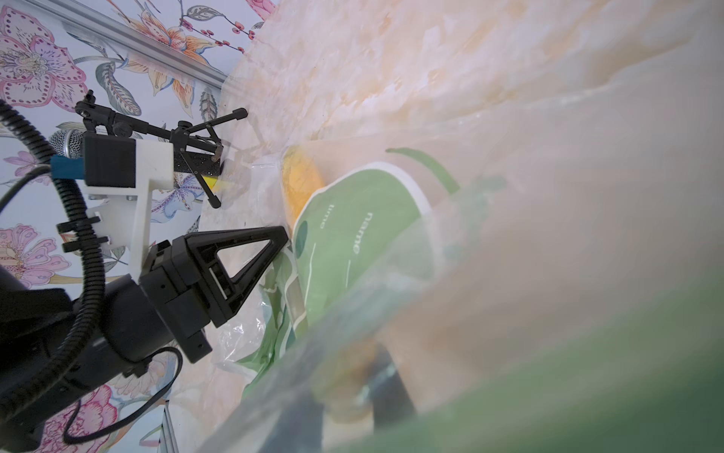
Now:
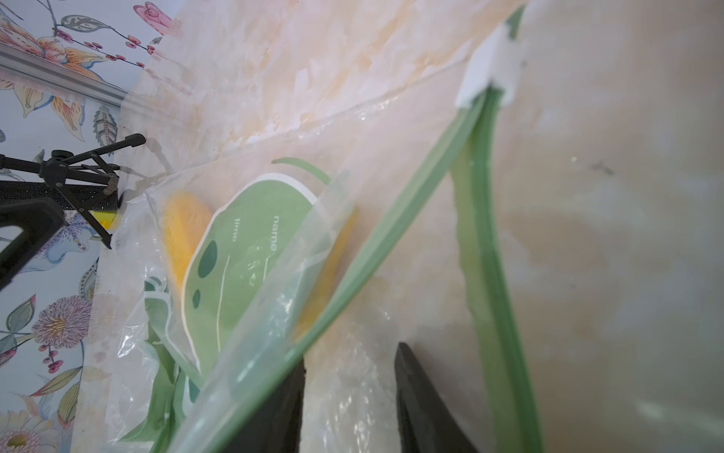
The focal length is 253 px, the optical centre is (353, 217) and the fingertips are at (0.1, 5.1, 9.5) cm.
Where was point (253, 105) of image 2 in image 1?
[370, 69]
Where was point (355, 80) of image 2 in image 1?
[503, 30]
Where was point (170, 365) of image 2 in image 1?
[276, 313]
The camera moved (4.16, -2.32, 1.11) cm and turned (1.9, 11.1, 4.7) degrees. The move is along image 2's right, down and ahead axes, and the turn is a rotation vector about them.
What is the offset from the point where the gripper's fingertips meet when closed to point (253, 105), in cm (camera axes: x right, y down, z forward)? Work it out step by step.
Same point in image 1: (370, 69)
Lens distortion: small
Without the rotation = (370, 69) rotated by (-1.9, -11.1, -4.7) degrees = (309, 80)
Disparity in x = 309 - 253 = 56 px
Pixels from centre = 309 - 353 = -44 px
Depth = (focal length * move right - pixels from centre * move ahead) / disparity = (253 * 4.16 - (-44) * 1.11) / 56 = (1052.48 - (-48.84)) / 56 = 1101.32 / 56 = 19.7 cm
Right of the camera ~ -7.8 cm
Down from the camera ~ -8.0 cm
From the fingertips = (right, down, depth) - fingertips = (-7.8, -8.0, 19.7) - (0.1, 5.1, 9.5) = (-7.9, -13.1, 10.2) cm
Would the fingertips close on that exact spot? no
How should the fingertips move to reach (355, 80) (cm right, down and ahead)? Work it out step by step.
Same point in image 1: (503, 30)
Lens distortion: small
Without the rotation = (503, 30) rotated by (-1.9, -11.1, -4.7) degrees = (427, 49)
Disparity in x = 427 - 355 = 72 px
Pixels from centre = 427 - 353 = 74 px
Depth = (focal length * move right - pixels from centre * move ahead) / disparity = (253 * 4.16 - 74 * 1.11) / 72 = (1052.48 - 82.14) / 72 = 970.34 / 72 = 13.5 cm
Right of the camera ~ 0.1 cm
Down from the camera ~ -6.8 cm
From the fingertips = (right, down, depth) - fingertips = (0.1, -6.8, 13.5) - (0.1, 5.1, 9.5) = (0.0, -11.9, 4.0) cm
Would the fingertips close on that exact spot? no
